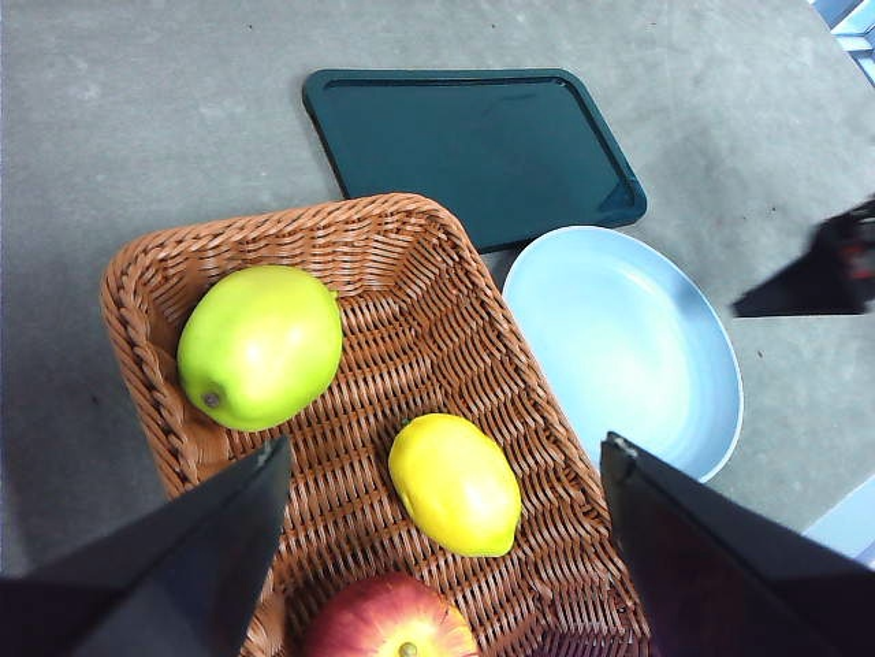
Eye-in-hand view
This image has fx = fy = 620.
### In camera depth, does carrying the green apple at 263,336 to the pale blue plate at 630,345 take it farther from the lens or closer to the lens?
farther

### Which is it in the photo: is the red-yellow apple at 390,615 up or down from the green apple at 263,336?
down

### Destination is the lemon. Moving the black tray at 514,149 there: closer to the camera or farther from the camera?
closer

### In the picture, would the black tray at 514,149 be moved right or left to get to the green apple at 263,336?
left

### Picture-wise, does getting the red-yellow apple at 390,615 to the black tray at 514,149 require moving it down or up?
up

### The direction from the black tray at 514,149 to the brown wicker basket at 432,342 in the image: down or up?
down

